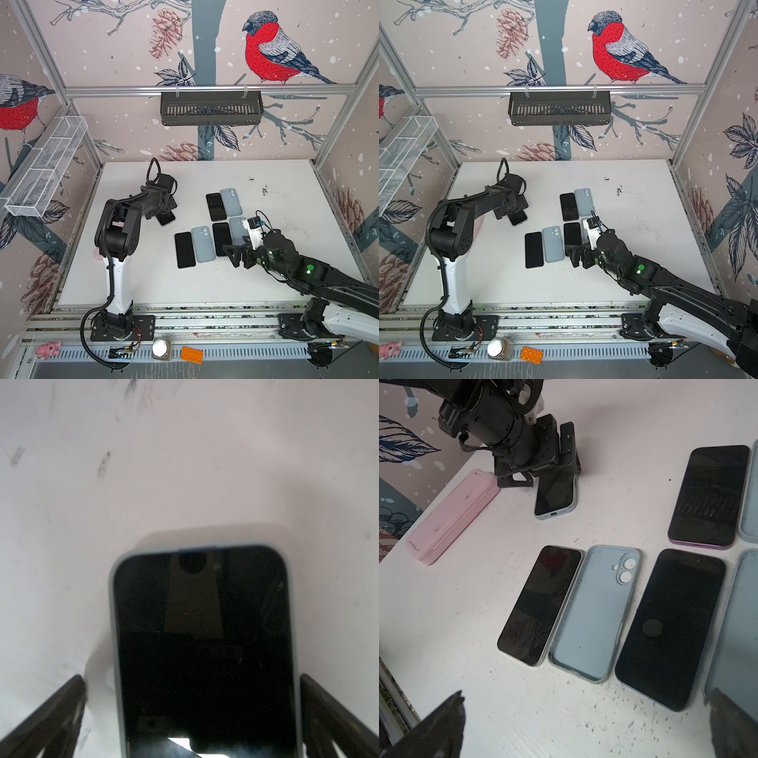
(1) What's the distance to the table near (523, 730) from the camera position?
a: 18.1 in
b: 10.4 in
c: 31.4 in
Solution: b
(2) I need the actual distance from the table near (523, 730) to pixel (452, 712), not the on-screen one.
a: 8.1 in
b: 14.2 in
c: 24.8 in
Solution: a
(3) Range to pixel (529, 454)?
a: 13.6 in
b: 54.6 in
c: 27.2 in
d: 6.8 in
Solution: a
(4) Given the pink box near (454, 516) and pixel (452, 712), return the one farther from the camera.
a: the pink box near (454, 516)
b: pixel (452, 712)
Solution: a
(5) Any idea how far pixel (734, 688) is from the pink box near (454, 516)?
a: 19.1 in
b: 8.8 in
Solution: a
